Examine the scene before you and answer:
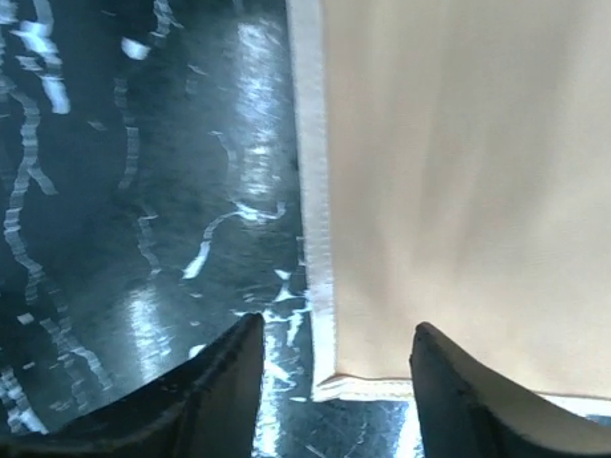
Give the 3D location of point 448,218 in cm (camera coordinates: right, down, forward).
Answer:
(4.4, -0.3, 15.8)

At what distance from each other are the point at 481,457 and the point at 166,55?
0.134 metres

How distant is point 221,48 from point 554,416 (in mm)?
125

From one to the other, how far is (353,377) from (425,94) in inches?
4.37

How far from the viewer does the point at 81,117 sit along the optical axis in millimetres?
171

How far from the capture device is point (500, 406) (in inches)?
3.23

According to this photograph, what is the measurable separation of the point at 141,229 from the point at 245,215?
40 millimetres

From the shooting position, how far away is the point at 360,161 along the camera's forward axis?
155 millimetres

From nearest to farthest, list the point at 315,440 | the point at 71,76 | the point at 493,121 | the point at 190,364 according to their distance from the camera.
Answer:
the point at 190,364, the point at 493,121, the point at 71,76, the point at 315,440

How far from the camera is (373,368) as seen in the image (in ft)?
0.638

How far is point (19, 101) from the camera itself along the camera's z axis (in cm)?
17.4

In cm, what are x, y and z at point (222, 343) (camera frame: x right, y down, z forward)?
(-2.0, 2.8, 12.5)

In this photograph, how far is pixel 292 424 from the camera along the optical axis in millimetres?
221

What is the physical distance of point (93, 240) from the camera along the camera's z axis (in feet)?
0.639

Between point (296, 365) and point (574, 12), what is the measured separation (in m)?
0.149

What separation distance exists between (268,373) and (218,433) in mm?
115

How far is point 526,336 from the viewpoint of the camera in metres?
0.171

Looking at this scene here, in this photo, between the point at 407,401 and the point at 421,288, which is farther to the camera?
the point at 407,401

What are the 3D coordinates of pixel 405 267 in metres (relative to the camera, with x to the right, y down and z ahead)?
(0.033, 0.013, 0.170)

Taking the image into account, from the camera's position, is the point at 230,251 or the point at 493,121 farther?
the point at 230,251

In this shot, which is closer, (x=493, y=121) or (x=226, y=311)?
(x=493, y=121)

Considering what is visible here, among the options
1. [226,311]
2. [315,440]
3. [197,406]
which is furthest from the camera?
[315,440]

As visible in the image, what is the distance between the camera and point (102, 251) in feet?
0.645
